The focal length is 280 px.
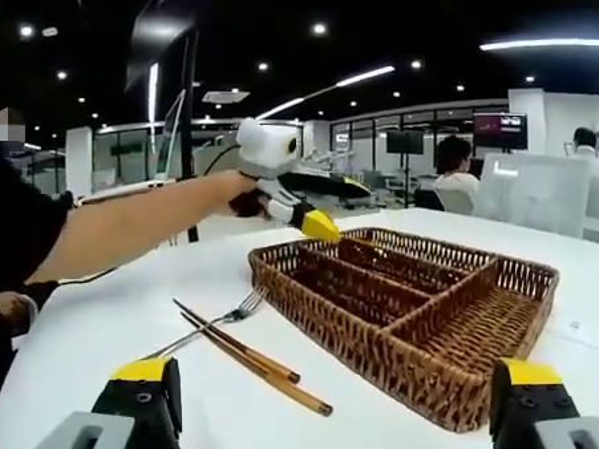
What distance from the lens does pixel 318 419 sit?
6.68 inches

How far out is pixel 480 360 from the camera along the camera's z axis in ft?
0.605

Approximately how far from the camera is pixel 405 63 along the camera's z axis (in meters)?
3.782

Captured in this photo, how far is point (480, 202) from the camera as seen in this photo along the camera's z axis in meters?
0.917

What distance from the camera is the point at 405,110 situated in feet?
17.219

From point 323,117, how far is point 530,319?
238.32 inches

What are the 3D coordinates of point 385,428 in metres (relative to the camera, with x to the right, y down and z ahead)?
(0.057, 0.145, 0.154)

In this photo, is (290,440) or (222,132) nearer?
(290,440)

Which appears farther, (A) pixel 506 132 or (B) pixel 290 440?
(A) pixel 506 132

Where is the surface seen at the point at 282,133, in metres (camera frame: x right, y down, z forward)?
(-0.024, -0.121, 0.360)

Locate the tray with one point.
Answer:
(411, 307)

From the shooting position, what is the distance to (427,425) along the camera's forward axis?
14.5cm

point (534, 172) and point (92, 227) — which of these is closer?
point (92, 227)

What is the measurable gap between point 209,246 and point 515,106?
5.346m

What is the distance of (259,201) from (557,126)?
5.113 m

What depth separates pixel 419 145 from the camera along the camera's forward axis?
3790 millimetres

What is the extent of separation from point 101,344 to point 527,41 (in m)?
4.311

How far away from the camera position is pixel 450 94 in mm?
4568
